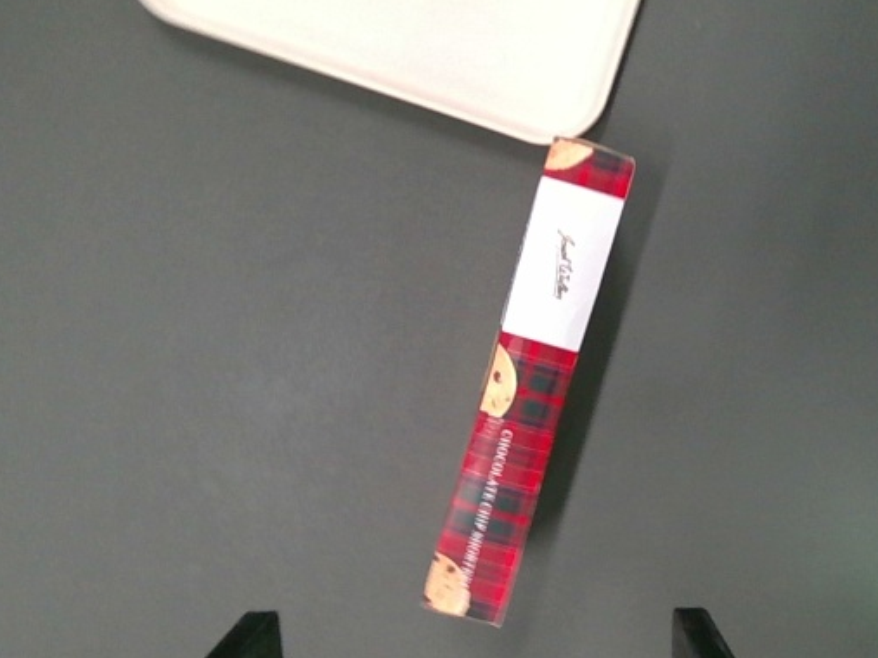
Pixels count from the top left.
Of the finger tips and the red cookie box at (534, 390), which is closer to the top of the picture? the red cookie box at (534, 390)
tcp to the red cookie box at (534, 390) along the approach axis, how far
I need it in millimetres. approximately 161 mm
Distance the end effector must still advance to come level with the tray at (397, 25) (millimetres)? approximately 244 mm
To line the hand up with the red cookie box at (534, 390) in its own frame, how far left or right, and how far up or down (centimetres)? 2 cm right and 3 cm up
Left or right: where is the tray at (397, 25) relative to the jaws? left
